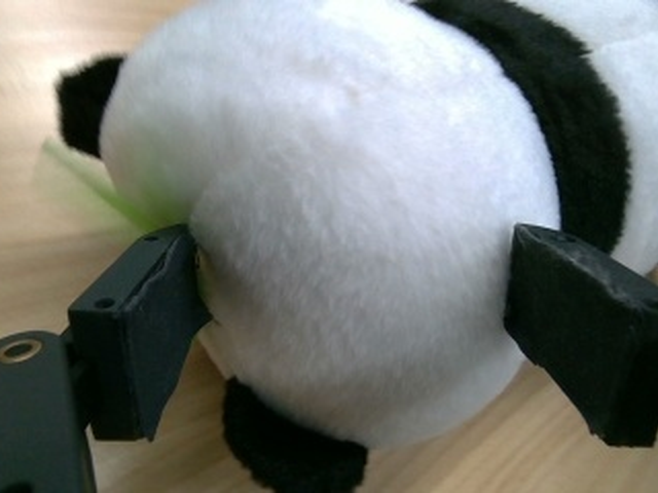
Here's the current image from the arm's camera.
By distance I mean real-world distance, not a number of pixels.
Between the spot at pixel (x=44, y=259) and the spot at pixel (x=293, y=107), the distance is 4.8 inches.
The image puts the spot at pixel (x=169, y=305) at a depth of 3.1 inches.
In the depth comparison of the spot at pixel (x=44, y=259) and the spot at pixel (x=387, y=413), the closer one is the spot at pixel (x=387, y=413).
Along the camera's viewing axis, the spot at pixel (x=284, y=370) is 3.5 inches out.
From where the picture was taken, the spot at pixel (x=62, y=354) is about 2.5 inches away.
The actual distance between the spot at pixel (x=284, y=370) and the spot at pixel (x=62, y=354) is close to 1.6 inches.
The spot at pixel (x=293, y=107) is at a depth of 3.2 inches.
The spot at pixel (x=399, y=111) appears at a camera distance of 3.3 inches.
